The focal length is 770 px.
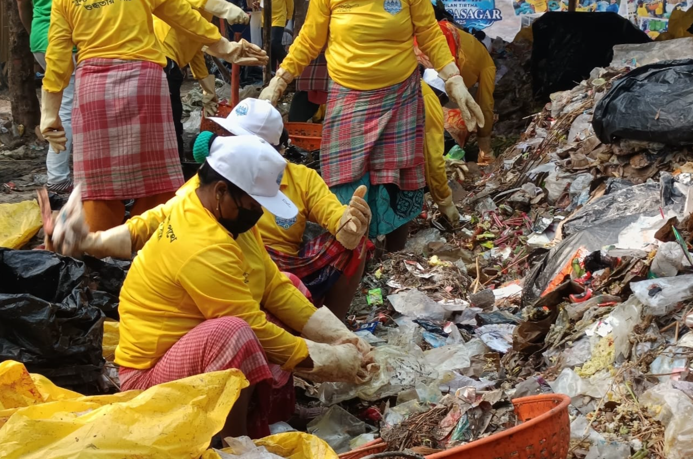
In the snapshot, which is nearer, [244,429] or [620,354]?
[244,429]

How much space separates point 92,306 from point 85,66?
1.56 meters

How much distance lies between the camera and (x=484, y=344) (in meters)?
3.72

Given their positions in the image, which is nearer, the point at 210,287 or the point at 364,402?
the point at 210,287

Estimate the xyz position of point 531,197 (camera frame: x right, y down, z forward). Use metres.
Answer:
(1.39, -0.24, 5.77)

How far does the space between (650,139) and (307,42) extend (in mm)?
2355

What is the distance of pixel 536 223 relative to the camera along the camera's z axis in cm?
544

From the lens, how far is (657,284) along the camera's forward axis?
311cm

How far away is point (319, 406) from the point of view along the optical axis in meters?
3.22

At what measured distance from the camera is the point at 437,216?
19.1 feet

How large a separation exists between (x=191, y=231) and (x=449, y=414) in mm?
1127

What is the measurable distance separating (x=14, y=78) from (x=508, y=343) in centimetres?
572

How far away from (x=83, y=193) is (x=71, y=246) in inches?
60.1

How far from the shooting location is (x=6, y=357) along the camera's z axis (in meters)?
2.85

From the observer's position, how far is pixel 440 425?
2.74 meters

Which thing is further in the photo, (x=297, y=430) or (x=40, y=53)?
(x=40, y=53)

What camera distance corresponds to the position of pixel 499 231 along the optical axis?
559 centimetres

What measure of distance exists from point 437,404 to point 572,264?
1.45 metres

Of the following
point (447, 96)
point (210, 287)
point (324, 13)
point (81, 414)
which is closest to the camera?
point (81, 414)

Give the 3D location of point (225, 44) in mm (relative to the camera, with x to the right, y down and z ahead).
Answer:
(-729, -1114, 4629)

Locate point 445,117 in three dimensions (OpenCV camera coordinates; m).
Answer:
(0.94, -1.07, 7.29)

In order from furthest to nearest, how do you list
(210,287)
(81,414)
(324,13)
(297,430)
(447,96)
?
(447,96), (324,13), (297,430), (210,287), (81,414)

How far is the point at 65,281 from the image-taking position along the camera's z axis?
3.34 metres
